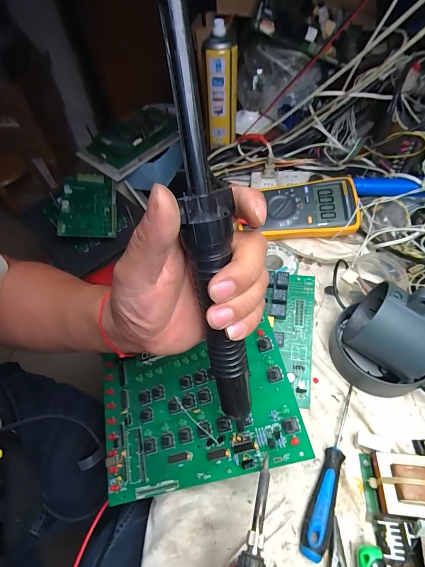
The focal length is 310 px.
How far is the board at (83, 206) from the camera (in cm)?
71.0
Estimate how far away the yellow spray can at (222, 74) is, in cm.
59.2
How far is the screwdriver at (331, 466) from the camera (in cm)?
30.4
